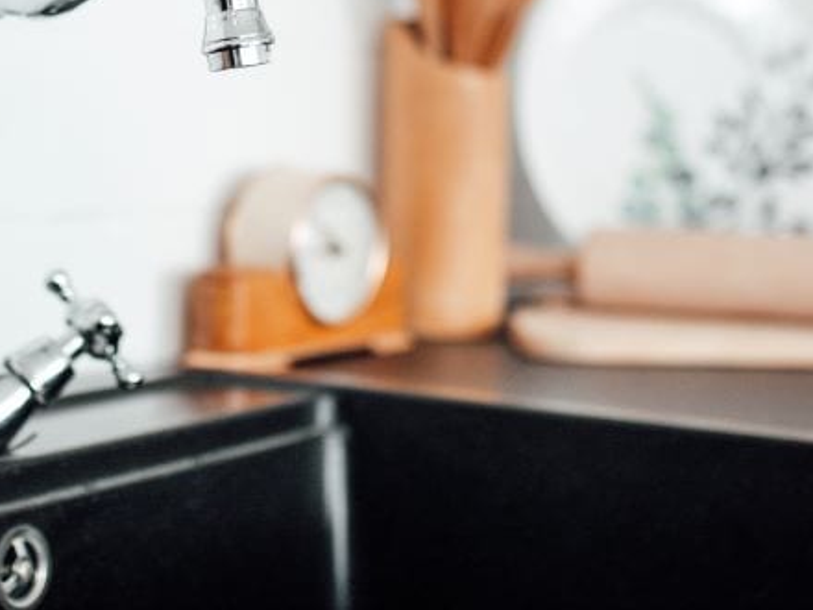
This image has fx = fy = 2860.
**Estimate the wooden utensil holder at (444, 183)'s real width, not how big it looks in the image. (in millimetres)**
Approximately 87 millimetres.

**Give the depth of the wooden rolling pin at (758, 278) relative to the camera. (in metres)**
Approximately 1.881 metres.

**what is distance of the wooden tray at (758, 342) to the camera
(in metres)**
Approximately 1.815 metres.

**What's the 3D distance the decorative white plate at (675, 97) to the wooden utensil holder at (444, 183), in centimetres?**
Approximately 24.3 centimetres.

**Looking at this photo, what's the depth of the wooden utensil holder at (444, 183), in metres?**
Approximately 1.920 metres.

